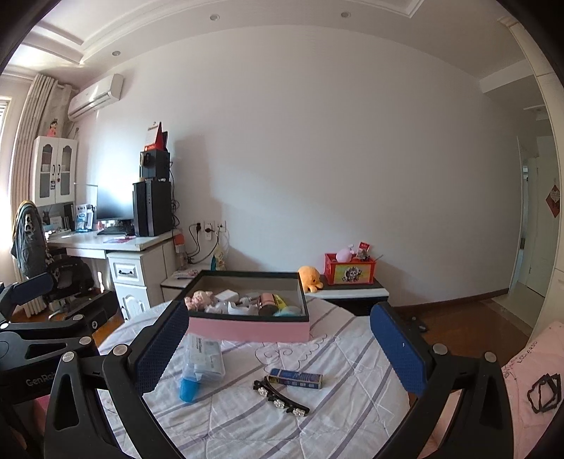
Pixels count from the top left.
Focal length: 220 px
**Question:** So how far away from us is the surface at (x=173, y=118) in this picture? Roughly is fine. Don't use digits.
**Answer:** one hundred forty-one centimetres

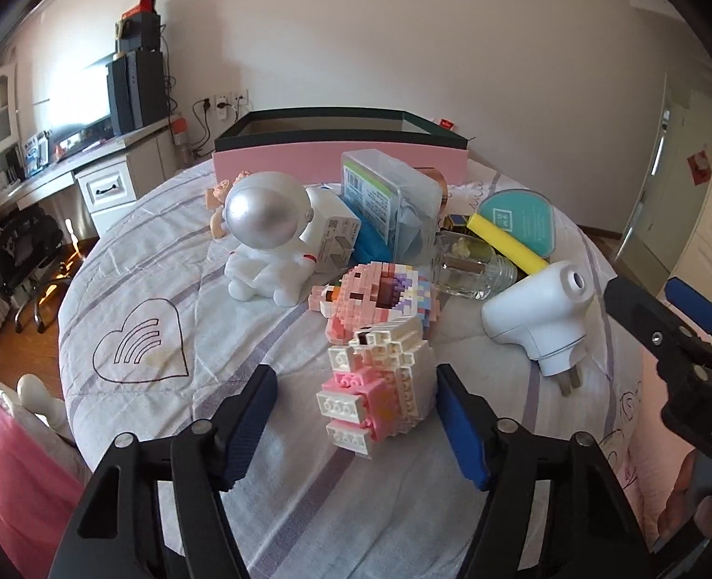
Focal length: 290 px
**Question:** So how far away from us is the surface at (x=249, y=443) in this picture? Roughly is fine. Don't use digits.
**Answer:** eight centimetres

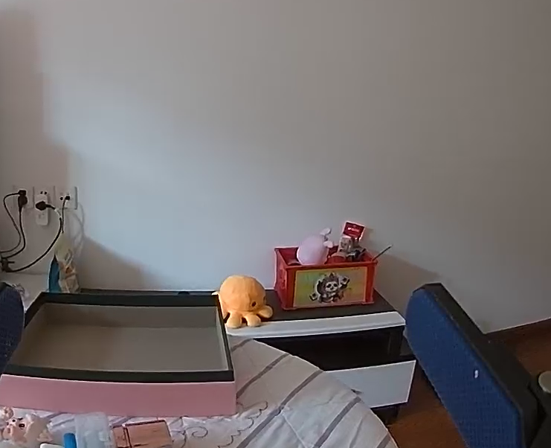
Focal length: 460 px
**Question:** So how far away from us is the surface at (x=206, y=216) in this picture? Roughly is fine. Don't use digits.
**Answer:** one hundred sixty-five centimetres

